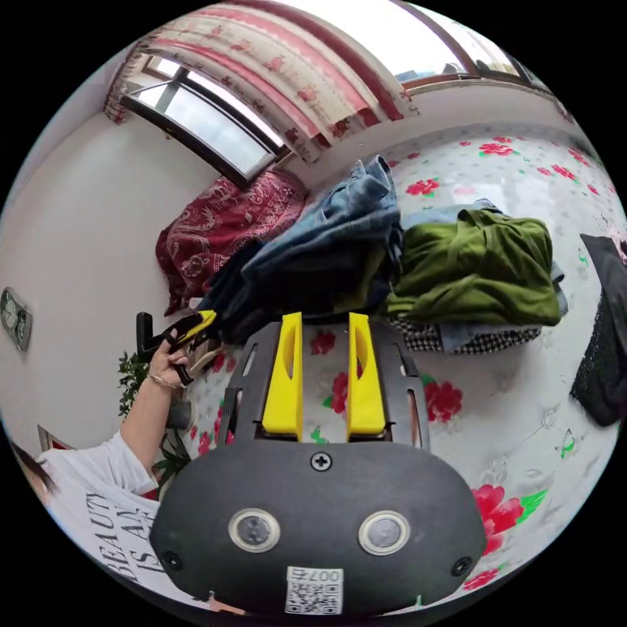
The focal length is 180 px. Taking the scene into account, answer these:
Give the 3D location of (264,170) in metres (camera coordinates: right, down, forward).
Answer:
(-0.385, -1.113, 1.077)

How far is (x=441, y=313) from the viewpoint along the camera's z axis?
20.3 centimetres

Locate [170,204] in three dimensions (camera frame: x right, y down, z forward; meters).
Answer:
(-1.106, -0.882, 0.972)

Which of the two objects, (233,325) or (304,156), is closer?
(233,325)

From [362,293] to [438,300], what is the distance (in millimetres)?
113

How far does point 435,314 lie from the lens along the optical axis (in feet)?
0.689

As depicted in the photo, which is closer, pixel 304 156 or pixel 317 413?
pixel 317 413

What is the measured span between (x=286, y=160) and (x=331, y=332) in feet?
4.311

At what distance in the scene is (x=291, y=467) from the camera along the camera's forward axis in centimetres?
4.2

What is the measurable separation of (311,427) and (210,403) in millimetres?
582

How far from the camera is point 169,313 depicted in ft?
3.293

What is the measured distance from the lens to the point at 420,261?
0.807 ft

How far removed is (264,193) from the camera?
3.404ft

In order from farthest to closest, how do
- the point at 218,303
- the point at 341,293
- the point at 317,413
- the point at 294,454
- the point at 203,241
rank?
the point at 203,241
the point at 218,303
the point at 317,413
the point at 341,293
the point at 294,454

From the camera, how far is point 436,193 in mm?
470

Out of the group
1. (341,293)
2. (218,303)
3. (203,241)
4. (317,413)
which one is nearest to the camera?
(341,293)

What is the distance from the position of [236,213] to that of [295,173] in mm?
581

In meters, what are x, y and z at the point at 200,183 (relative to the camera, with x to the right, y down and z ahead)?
(-0.976, -1.147, 1.115)

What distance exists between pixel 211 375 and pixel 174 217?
118.3 centimetres

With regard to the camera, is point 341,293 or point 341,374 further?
point 341,374

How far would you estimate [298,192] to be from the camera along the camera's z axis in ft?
3.851

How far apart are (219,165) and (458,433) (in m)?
1.507

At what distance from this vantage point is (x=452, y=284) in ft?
0.617
